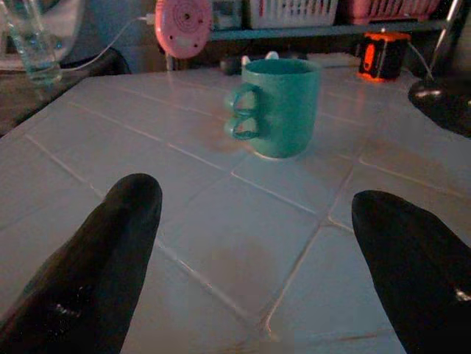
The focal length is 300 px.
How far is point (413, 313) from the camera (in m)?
0.07
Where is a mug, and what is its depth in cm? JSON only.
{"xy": [280, 88], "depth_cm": 27.0}
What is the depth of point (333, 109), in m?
0.45
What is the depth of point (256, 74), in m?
0.27
